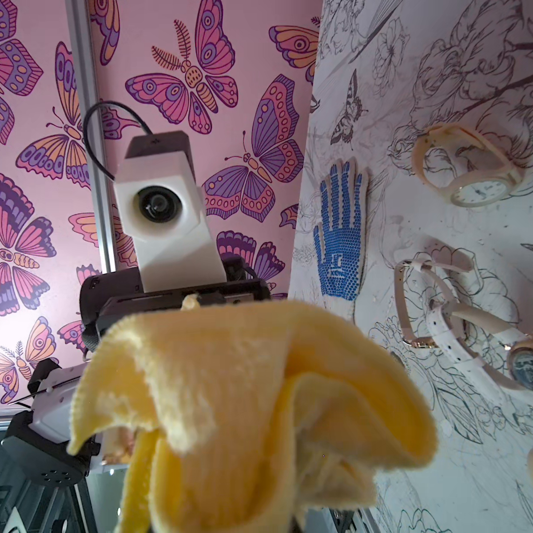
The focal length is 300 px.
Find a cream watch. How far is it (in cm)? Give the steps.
Location: (479, 187)
Opposite edges: (422, 134), (501, 199)
Span in pixels = √((501 − 422)² + (199 − 134)²) = 102 px
True span ≈ 7.0 cm
Depth = focal length × true span / span in pixels = 300 × 7.0 / 102 = 20.6 cm
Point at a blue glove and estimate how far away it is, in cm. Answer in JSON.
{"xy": [340, 232], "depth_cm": 39.7}
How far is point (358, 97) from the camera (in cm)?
36.3
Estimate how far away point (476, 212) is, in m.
0.216
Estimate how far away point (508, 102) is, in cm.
19.3
